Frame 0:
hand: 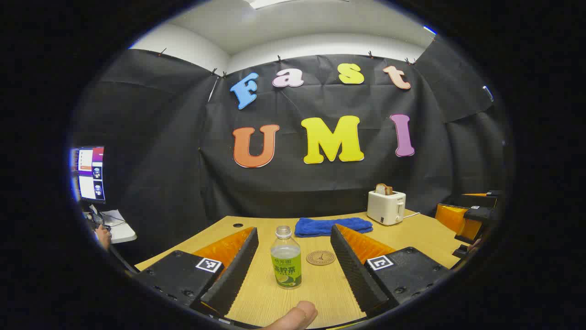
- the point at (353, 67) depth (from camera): 77 cm
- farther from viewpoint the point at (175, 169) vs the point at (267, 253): The point at (175, 169)
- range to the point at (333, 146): 76 cm
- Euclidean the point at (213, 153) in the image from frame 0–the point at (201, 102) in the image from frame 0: 51 cm
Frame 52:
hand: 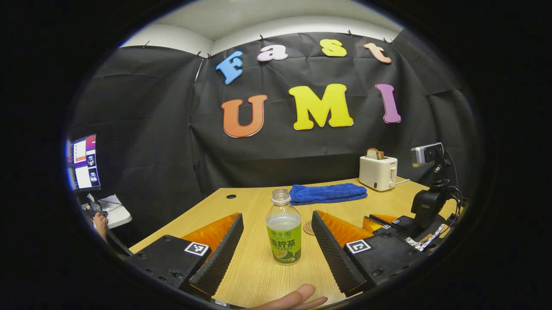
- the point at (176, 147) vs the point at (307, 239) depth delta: 41 cm
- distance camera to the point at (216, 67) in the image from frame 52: 81 cm
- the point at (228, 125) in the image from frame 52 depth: 77 cm
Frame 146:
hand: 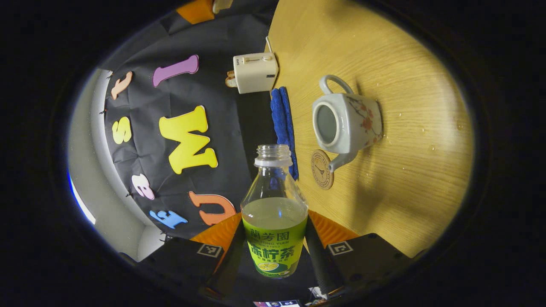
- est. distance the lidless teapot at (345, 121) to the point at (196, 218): 98 cm
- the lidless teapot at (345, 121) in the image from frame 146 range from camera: 9 cm
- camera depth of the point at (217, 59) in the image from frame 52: 82 cm
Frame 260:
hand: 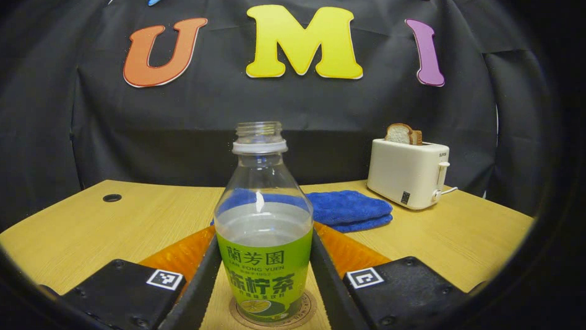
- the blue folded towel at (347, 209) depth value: 34 cm
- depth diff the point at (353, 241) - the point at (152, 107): -31 cm
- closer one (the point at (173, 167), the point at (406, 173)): The point at (406, 173)
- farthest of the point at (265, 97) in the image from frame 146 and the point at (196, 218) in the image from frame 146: The point at (196, 218) in the image from frame 146
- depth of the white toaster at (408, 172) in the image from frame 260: 38 cm
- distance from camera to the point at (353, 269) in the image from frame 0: 7 cm
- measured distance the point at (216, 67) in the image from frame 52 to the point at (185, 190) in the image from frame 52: 107 cm
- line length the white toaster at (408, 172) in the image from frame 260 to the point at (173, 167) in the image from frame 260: 59 cm
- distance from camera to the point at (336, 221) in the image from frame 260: 32 cm
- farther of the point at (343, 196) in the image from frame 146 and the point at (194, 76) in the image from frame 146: The point at (194, 76) in the image from frame 146
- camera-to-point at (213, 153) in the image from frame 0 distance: 83 cm
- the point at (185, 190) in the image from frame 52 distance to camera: 71 cm
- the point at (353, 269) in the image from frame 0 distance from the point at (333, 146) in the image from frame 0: 74 cm
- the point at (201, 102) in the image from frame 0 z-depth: 85 cm
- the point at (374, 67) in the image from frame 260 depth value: 50 cm
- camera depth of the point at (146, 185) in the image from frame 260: 46 cm
